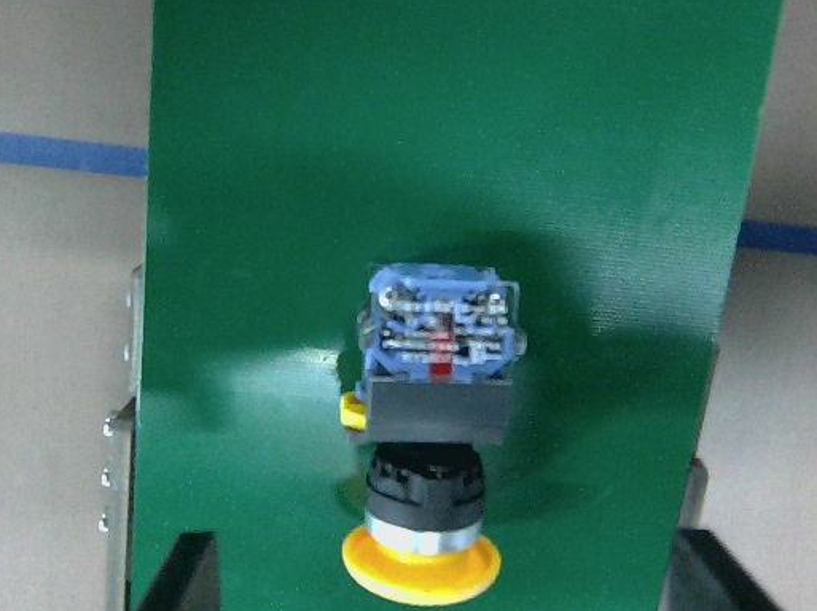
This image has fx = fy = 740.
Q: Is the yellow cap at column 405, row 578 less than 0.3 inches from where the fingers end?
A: no
